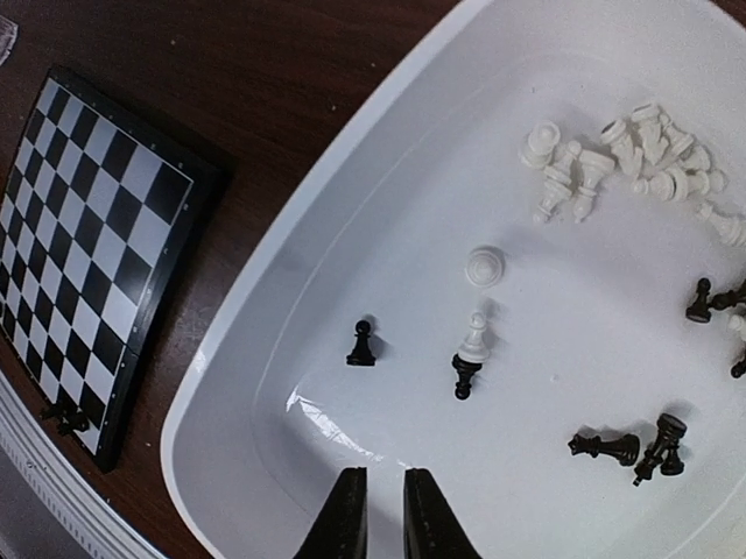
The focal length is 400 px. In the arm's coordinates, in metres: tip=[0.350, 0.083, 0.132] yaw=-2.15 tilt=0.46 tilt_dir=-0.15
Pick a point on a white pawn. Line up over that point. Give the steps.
White pawn: at (472, 349)
Spot straight below the gripper: (429, 376)
Offset right in the picture ≈ 0.023 m
Offset up in the picture ≈ 0.015 m
Picture right, in the arm's axes = (cos(yaw), sin(yaw)) = (cos(-2.15), sin(-2.15)) = (-0.547, -0.837)
Picture up, in the arm's axes = (-sin(yaw), cos(yaw)) = (0.837, -0.547)
Move = offset right × picture right + offset up × picture up = 0.023 × (-0.547, -0.837) + 0.015 × (0.837, -0.547) = (0.000, -0.027) m
Target = tip + move = (0.350, 0.083) + (0.000, -0.027) = (0.350, 0.056) m
Length of the move = √(0.000² + (-0.027)²) = 0.027 m
Lined up before the move (within 0.02 m)? 0.027 ≥ 0.02, so no
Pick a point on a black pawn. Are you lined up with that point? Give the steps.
Black pawn: at (361, 358)
Spot straight below the gripper: (429, 376)
Offset right in the picture ≈ -0.034 m
Offset up in the picture ≈ 0.011 m
Picture right, in the arm's axes = (cos(yaw), sin(yaw)) = (cos(-2.15), sin(-2.15)) = (-0.547, -0.837)
Picture up, in the arm's axes = (-sin(yaw), cos(yaw)) = (0.837, -0.547)
Move = offset right × picture right + offset up × picture up = -0.034 × (-0.547, -0.837) + 0.011 × (0.837, -0.547) = (0.028, 0.022) m
Target = tip + move = (0.350, 0.083) + (0.028, 0.022) = (0.378, 0.105) m
Length of the move = √(0.028² + 0.022²) = 0.036 m
Lined up (within 0.02 m)? 0.036 ≥ 0.02, so no
